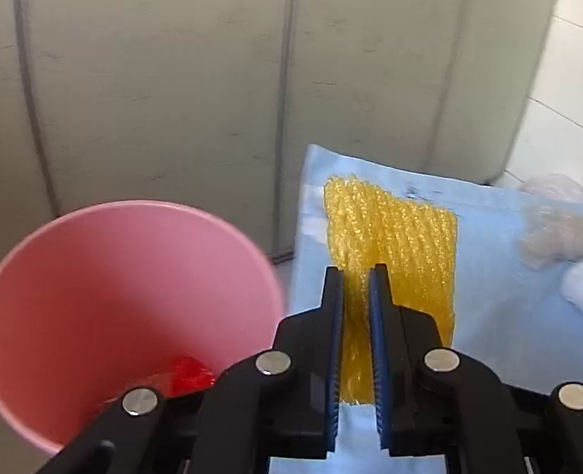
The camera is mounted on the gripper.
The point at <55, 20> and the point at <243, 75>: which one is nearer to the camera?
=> Pretty sure it's the point at <55, 20>.
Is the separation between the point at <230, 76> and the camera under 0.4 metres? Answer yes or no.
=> No.
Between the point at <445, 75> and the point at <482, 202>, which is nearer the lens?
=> The point at <482, 202> is in front.
